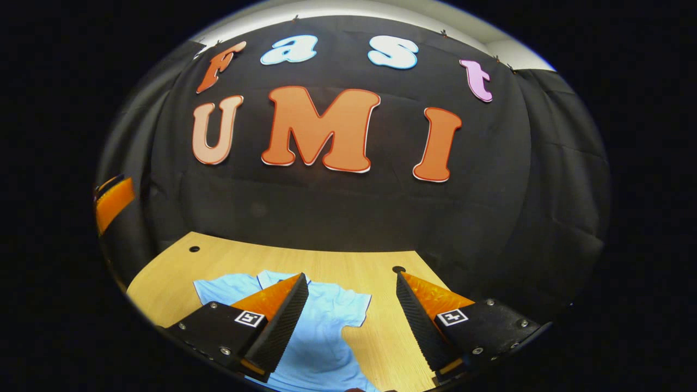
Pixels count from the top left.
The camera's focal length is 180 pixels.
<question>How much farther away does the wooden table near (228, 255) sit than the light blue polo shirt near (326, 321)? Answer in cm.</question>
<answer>About 20.1 centimeters</answer>
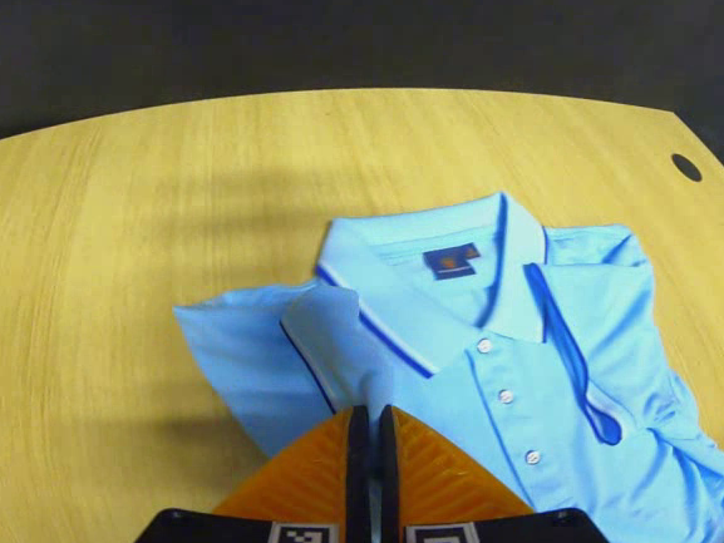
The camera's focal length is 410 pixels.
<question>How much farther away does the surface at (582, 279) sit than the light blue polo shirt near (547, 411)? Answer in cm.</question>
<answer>About 4.2 centimeters</answer>
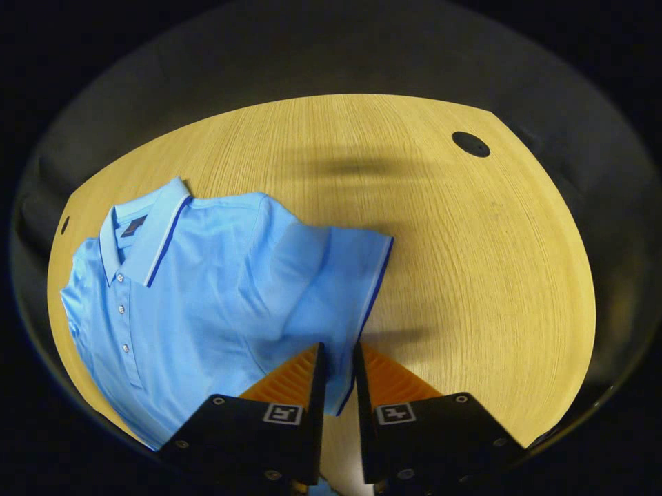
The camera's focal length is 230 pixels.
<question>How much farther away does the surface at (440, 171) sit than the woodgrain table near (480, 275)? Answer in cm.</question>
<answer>About 4.2 centimeters</answer>
